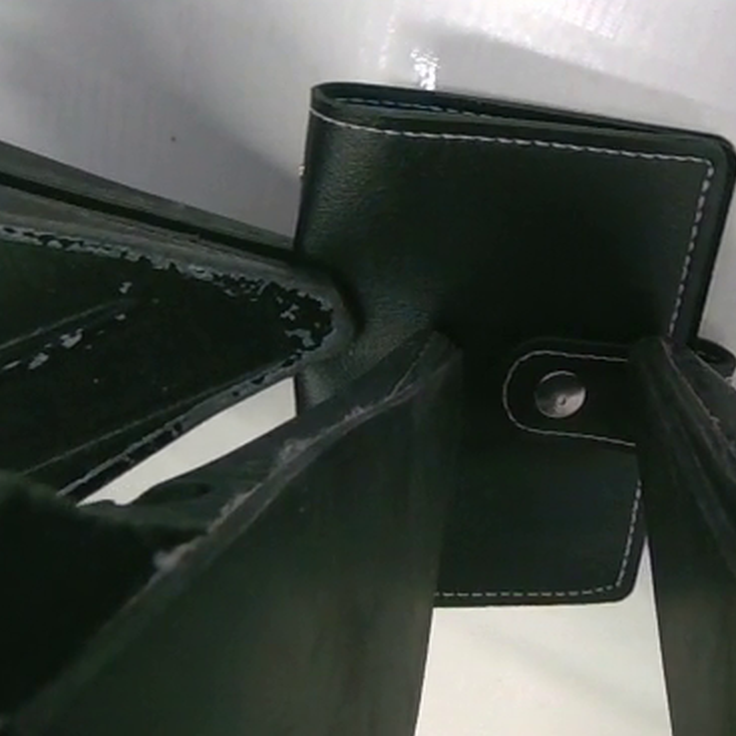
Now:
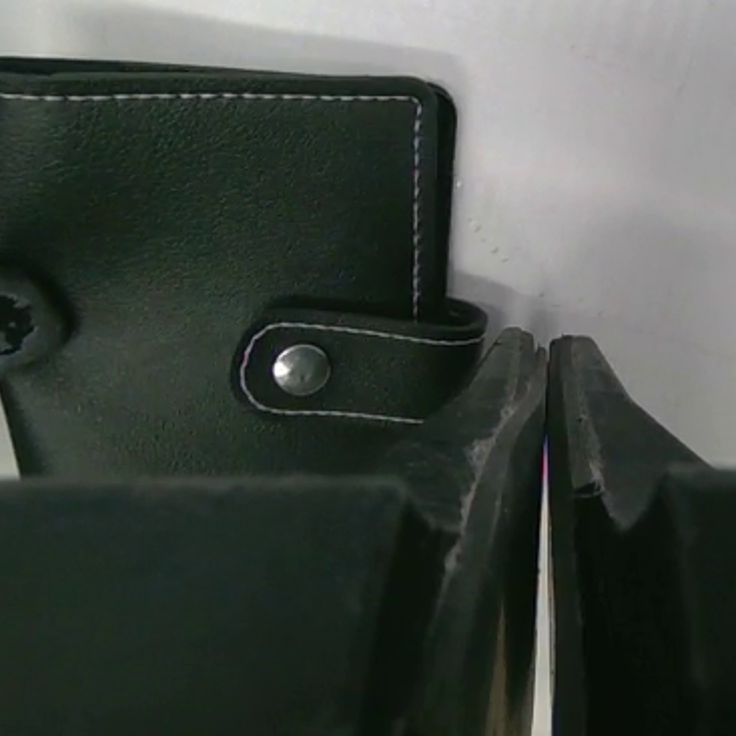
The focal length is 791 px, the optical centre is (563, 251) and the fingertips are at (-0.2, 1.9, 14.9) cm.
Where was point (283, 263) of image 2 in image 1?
[556, 295]
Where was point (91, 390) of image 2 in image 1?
[367, 388]
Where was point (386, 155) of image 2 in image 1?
[670, 209]
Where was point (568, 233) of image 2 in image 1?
out of view
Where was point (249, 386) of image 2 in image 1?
[510, 404]
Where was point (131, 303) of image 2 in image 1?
[413, 316]
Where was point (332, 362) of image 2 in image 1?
[587, 390]
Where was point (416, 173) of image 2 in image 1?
[694, 230]
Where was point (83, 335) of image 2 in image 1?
[368, 339]
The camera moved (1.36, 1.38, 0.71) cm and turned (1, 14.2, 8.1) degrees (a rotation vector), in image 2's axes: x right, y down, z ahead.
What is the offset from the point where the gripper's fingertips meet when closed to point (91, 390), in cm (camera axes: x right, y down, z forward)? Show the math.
Same point in image 1: (367, 388)
Lens distortion: too large to triangulate
Depth ~ 13.5 cm
Right of the camera = (x - centre x) * depth / focal length = (91 - 563) * 13.5 / 791 = -8.1 cm
Down from the camera = (y - centre y) * depth / focal length = (390 - 251) * 13.5 / 791 = 2.4 cm
From the fingertips = (right, down, depth) - fingertips = (-8.1, 2.4, 13.5) - (-0.2, 1.9, 14.9) = (-7.9, 0.5, -1.4) cm
Would the fingertips close on that exact spot? no
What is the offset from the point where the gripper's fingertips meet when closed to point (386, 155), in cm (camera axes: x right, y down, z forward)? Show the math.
Same point in image 1: (670, 209)
Lens distortion: small
Corrected for the turn = (670, 209) rotated by (-1, -14.2, -8.1) degrees = (468, 222)
Parallax in x = 468 - 386 = 82 px
Pixels from centre = 468 - 563 = -95 px
Depth = (focal length * move right - pixels from centre * move ahead) / parallax = (791 * 1.36 - (-95) * 0.71) / 82 = (1075.76 - (-67.45)) / 82 = 1143.21 / 82 = 13.9 cm
Right of the camera = (x - centre x) * depth / focal length = (386 - 563) * 13.9 / 791 = -3.1 cm
Down from the camera = (y - centre y) * depth / focal length = (155 - 251) * 13.9 / 791 = -1.7 cm
From the fingertips = (right, down, depth) - fingertips = (-3.1, -1.7, 13.9) - (-0.2, 1.9, 14.9) = (-2.9, -3.6, -1.0) cm
Would the fingertips close on that exact spot? no
